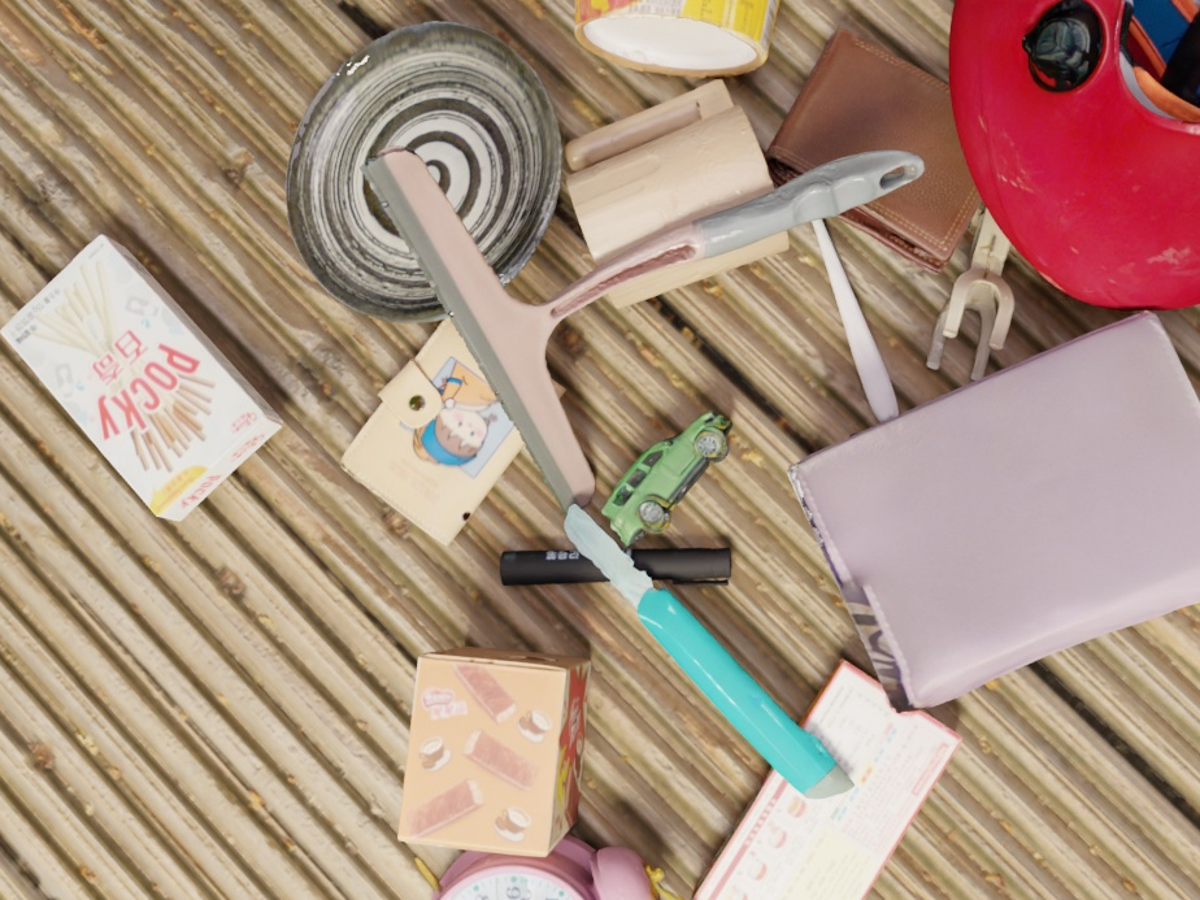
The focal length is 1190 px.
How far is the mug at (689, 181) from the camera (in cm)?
67.4
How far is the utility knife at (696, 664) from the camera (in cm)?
65.0
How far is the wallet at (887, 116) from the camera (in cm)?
67.6
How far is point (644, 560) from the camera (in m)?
0.668
